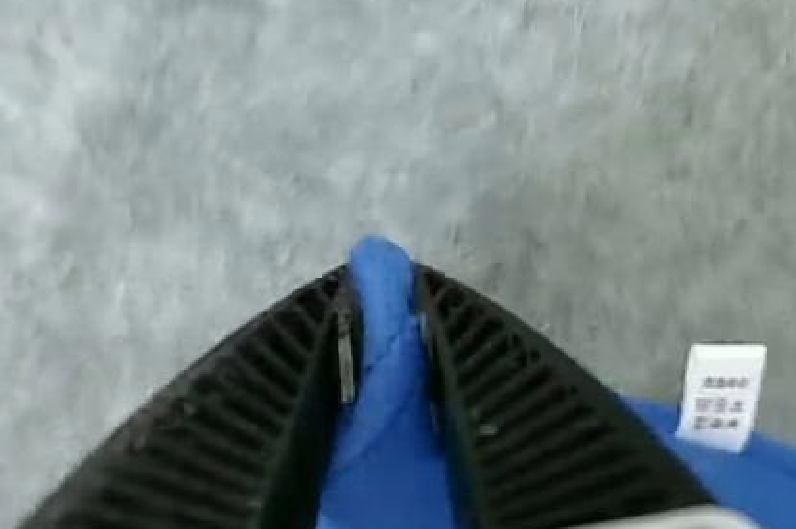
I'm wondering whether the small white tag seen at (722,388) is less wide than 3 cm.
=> yes
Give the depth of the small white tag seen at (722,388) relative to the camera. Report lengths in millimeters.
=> roughly 175 mm
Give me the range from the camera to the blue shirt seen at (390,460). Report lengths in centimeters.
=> roughly 12.4 cm
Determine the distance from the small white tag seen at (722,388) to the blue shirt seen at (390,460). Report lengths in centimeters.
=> roughly 8.2 cm
